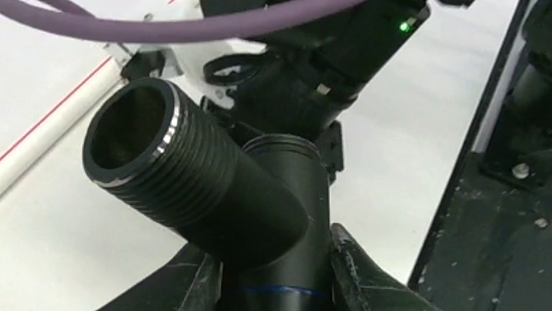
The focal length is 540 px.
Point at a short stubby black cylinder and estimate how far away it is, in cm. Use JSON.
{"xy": [153, 152], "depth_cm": 7.7}
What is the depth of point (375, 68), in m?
0.29
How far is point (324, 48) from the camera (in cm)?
27.8
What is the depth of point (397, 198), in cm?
47.3
